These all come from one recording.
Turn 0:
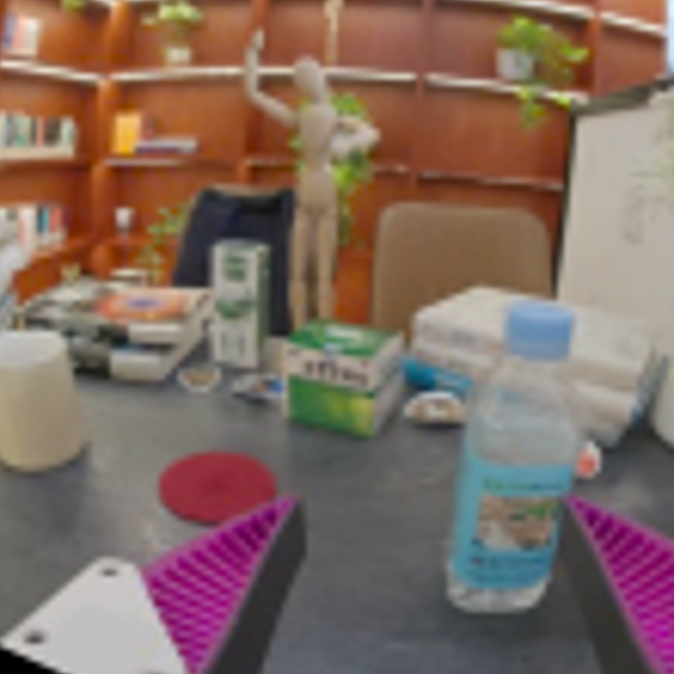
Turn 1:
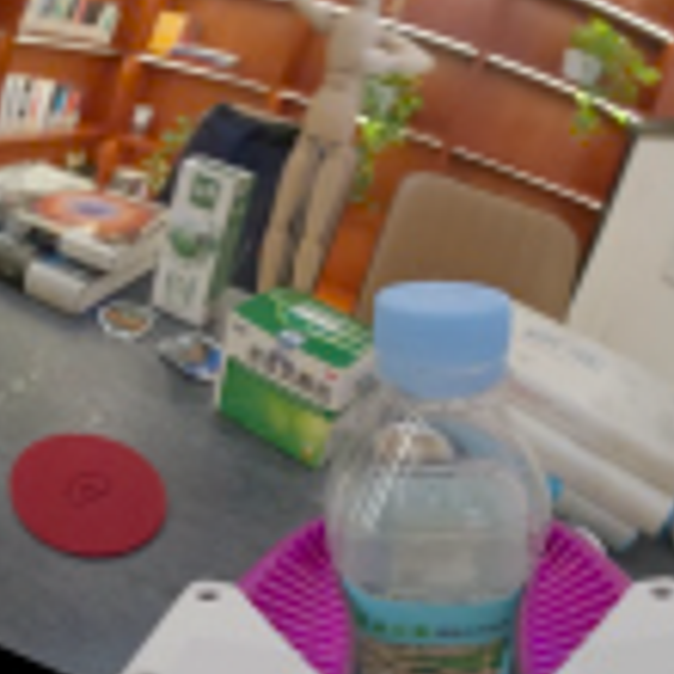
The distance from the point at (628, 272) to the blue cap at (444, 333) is 42.7 in.
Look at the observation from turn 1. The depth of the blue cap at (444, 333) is 3.6 in.
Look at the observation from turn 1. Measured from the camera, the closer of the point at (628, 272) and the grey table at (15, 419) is the grey table at (15, 419).
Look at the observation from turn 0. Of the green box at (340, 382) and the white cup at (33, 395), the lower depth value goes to the white cup.
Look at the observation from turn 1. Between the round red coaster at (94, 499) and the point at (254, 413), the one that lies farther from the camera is the point at (254, 413).
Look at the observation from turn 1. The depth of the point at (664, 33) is 67.4 in.
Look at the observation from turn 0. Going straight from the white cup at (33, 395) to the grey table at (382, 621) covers 11.2 in.
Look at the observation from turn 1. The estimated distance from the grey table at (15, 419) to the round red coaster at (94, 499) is 3.1 in.
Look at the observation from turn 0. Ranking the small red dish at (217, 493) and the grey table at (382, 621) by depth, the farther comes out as the small red dish.
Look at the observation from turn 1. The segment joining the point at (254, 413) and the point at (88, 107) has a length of 104.5 in.
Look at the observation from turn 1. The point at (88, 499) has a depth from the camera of 9.6 in.
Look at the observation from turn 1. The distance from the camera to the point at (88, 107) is 92.6 in.
